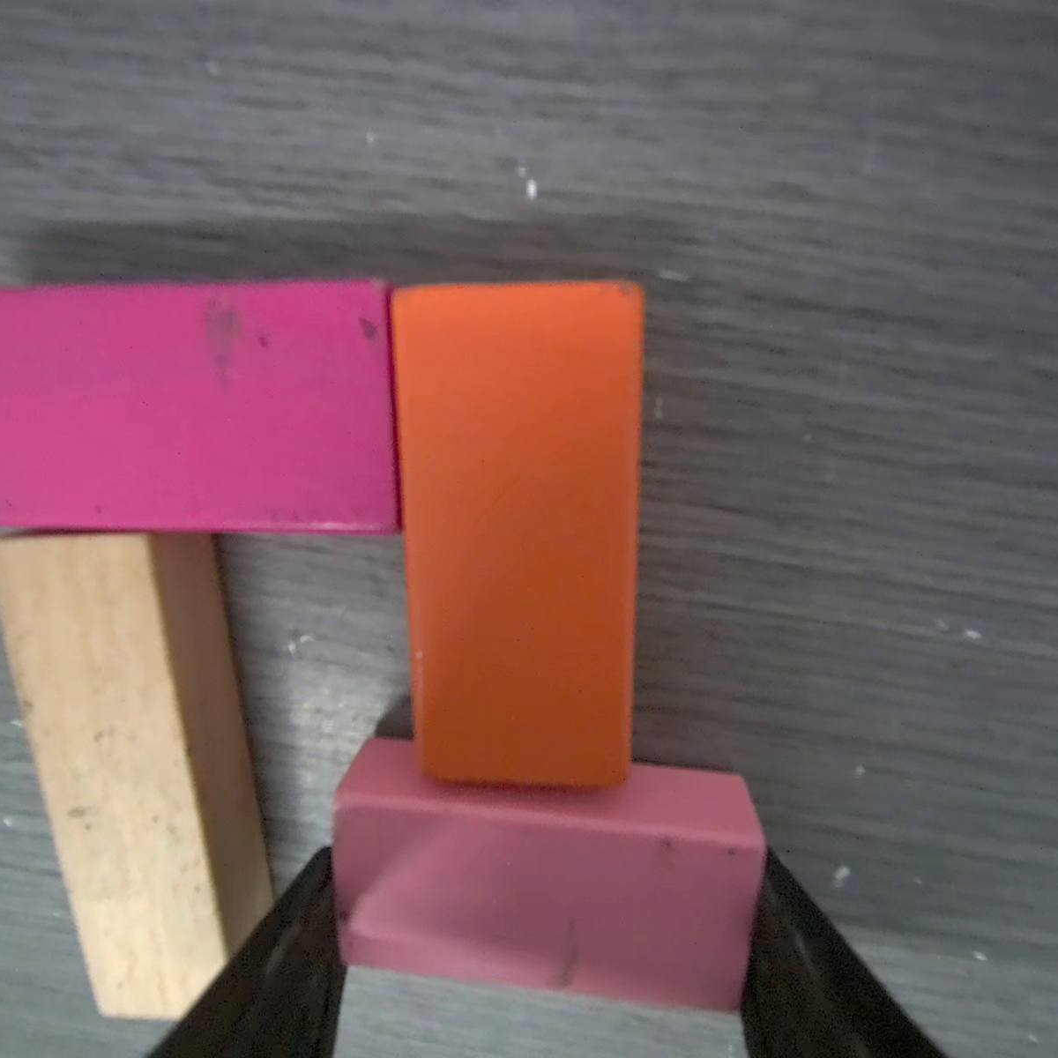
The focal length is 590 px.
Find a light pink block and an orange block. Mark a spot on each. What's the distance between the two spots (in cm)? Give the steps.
Light pink block: pixel (585, 890), depth ≈ 8.2 cm
Orange block: pixel (515, 361), depth ≈ 6.8 cm
Offset in the image plane ≈ 6.5 cm
Depth offset = 8.2 − 6.8 = 1.4 cm
Straight-line distance = √(offset in the image plane² + depth offset²) = √(6.5² + 1.4²) = 6.6 cm
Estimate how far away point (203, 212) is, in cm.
8.2
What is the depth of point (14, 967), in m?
0.11
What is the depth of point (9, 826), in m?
0.11
